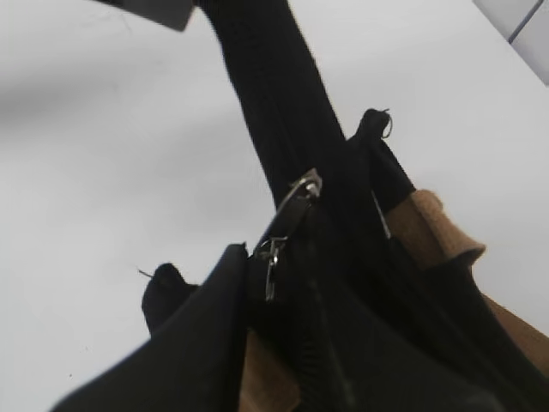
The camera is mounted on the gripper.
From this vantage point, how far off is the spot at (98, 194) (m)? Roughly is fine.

0.35

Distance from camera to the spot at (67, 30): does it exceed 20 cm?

Yep

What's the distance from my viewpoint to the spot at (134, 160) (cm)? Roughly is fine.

36

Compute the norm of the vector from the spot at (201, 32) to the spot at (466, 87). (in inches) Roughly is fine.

10

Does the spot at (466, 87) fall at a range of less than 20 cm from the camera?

Nope

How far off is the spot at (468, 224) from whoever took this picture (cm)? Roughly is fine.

34

